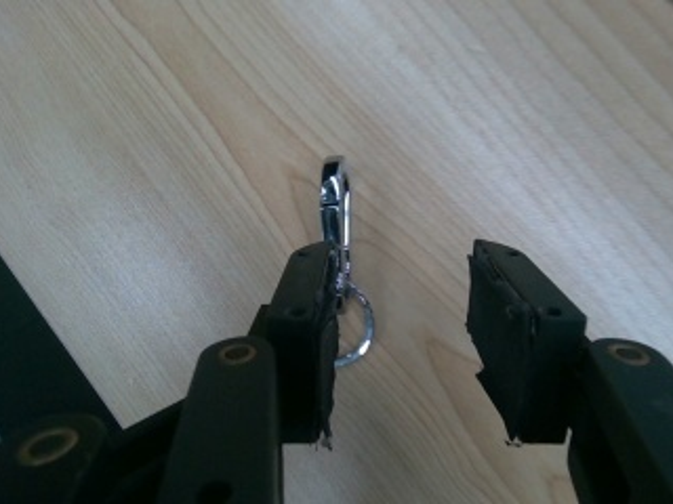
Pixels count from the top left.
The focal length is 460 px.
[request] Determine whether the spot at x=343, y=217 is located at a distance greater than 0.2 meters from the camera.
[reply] No.
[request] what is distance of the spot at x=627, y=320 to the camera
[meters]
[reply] 0.137 meters.
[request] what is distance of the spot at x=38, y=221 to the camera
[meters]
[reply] 0.169 meters.
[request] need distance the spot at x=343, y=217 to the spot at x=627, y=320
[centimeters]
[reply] 9.5 centimeters.
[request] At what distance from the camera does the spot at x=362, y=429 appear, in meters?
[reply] 0.148 meters.
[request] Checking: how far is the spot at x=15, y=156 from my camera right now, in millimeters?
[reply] 172 millimeters.
